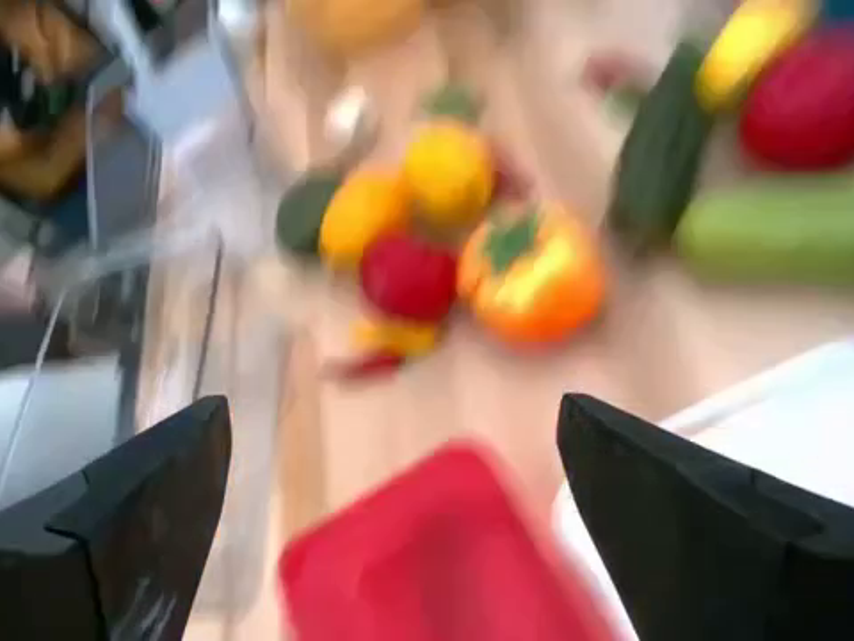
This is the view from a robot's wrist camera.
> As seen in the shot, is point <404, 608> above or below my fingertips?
Below.
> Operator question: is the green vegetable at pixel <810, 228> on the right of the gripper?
Yes.
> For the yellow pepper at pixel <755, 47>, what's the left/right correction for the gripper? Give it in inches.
Right 8.4 inches.
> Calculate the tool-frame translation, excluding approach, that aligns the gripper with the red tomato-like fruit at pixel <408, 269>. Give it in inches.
Right 1.0 inches, then down 1.3 inches.
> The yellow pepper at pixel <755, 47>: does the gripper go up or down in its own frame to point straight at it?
Up.
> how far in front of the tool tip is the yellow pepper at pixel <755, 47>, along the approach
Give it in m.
Approximately 0.251 metres.
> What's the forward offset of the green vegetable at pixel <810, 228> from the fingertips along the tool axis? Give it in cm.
Approximately 16.7 centimetres.
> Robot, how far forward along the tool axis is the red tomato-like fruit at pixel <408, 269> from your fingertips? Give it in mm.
Approximately 231 millimetres.
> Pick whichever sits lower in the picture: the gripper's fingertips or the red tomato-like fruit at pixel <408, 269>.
The gripper's fingertips.
